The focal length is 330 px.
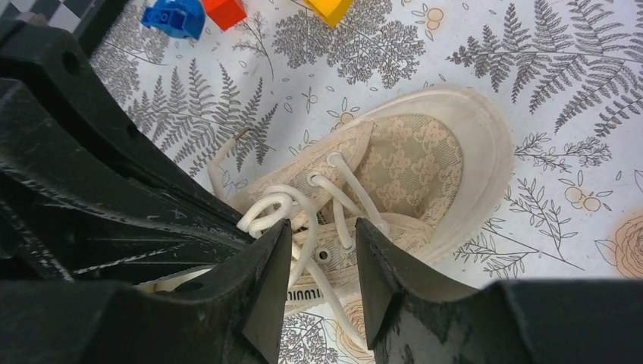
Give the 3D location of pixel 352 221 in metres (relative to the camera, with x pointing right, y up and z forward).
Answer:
(0.015, -0.019, 0.174)

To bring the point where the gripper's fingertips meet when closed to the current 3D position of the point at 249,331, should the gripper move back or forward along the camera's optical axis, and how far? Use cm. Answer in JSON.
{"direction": "back", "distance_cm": 7.9}

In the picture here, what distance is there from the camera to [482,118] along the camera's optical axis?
0.166 m

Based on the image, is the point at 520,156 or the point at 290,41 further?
the point at 290,41

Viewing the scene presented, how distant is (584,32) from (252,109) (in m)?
0.232

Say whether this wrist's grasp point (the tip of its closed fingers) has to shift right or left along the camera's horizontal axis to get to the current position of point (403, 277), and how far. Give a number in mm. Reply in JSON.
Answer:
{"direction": "right", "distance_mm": 20}

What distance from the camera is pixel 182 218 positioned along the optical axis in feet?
0.441

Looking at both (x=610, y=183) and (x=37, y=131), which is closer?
(x=37, y=131)

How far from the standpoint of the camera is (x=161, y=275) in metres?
0.156

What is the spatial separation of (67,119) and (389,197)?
15.2 cm

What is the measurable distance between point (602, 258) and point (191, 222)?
22.2cm

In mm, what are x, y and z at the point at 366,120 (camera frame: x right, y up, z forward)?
(24, 38, 188)

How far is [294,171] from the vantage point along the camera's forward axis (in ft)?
0.607

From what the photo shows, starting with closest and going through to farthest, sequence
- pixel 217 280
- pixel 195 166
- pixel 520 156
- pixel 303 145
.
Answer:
pixel 217 280 < pixel 520 156 < pixel 303 145 < pixel 195 166

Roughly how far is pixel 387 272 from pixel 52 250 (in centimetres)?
11.8

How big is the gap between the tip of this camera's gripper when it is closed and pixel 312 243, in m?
0.025

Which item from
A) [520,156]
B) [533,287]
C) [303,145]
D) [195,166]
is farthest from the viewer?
[195,166]

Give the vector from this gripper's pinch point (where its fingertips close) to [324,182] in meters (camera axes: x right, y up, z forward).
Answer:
(0.001, 0.020, 0.029)

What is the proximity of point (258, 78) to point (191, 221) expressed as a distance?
165mm

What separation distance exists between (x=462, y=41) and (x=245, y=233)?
193 mm

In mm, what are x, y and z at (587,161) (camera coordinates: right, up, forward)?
(157, 14, 194)

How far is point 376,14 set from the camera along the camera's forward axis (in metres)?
0.245

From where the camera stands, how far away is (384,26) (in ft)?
0.793

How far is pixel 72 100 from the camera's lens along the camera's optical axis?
0.105 metres

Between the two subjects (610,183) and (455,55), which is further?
(455,55)

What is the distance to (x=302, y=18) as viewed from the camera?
26.2 cm

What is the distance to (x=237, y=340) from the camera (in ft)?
0.209
